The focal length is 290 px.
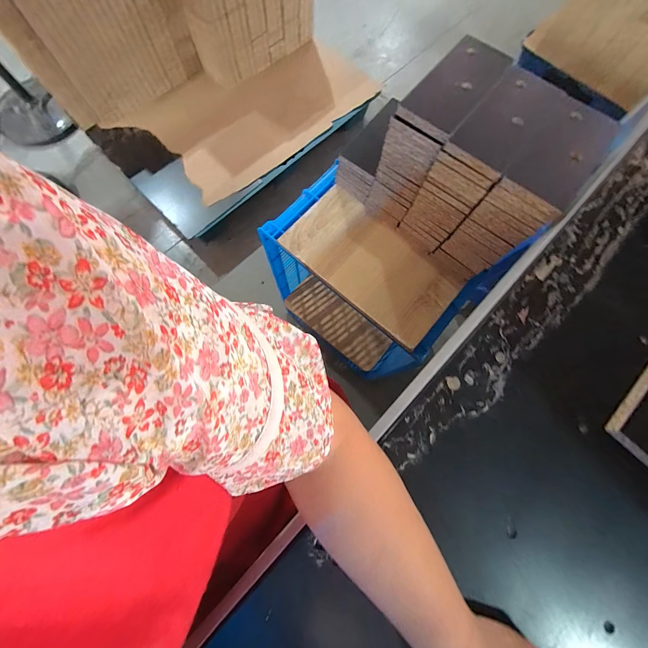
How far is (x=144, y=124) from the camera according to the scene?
4.689 feet

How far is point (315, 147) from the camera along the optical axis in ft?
4.54

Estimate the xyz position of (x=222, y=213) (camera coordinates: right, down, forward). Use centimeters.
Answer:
(-44.8, -49.3, 128.5)

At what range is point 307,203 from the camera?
2.247ft

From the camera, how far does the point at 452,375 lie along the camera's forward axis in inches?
12.22

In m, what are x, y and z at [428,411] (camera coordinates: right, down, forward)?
(0.108, 0.089, 0.301)

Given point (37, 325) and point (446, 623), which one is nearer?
point (37, 325)

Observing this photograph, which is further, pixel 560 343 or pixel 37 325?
pixel 560 343

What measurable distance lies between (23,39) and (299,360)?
1.77 m

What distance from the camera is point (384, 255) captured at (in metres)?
0.63

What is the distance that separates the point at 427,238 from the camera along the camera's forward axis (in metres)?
0.59

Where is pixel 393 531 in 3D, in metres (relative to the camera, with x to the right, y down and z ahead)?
(0.050, 0.149, 0.212)

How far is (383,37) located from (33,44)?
1904 millimetres

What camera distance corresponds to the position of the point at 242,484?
207mm

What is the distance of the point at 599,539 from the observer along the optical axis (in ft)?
1.33

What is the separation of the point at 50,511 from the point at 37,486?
1.9cm

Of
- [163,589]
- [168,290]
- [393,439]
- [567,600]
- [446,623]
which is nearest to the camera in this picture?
[168,290]

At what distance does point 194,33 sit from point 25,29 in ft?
2.00

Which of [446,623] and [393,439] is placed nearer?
[446,623]

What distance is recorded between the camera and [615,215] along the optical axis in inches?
14.50

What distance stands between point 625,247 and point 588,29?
6.560ft

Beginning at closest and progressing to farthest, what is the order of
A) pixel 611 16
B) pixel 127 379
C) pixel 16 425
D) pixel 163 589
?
pixel 16 425
pixel 127 379
pixel 163 589
pixel 611 16

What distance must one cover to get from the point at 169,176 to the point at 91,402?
5.126ft
